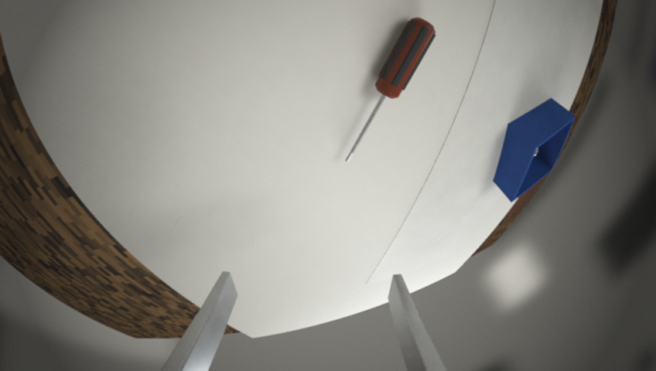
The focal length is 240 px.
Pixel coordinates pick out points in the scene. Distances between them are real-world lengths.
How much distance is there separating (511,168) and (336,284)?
37.6cm

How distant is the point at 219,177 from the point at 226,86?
80 mm

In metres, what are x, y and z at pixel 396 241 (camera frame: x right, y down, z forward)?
(0.114, 0.093, 0.373)

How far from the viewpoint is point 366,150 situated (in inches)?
8.39

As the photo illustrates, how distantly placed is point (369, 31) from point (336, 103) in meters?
0.06

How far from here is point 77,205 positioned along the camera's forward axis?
3.167 feet

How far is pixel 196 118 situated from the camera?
0.14 metres

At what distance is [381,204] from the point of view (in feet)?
0.93

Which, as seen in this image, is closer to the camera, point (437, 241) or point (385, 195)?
point (385, 195)

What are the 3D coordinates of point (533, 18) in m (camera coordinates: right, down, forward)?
(0.225, -0.183, 0.139)

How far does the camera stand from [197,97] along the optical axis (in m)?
0.13

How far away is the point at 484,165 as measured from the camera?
0.986 feet

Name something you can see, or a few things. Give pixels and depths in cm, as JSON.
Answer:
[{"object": "screwdriver", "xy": [401, 65], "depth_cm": 14.1}, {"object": "bin", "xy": [525, 144], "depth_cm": 23.0}]

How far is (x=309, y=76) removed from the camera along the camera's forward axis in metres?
0.15

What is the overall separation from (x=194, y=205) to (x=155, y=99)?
0.11 meters

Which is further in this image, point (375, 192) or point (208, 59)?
point (375, 192)

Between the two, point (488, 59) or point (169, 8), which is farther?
point (488, 59)

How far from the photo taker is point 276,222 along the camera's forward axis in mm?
247
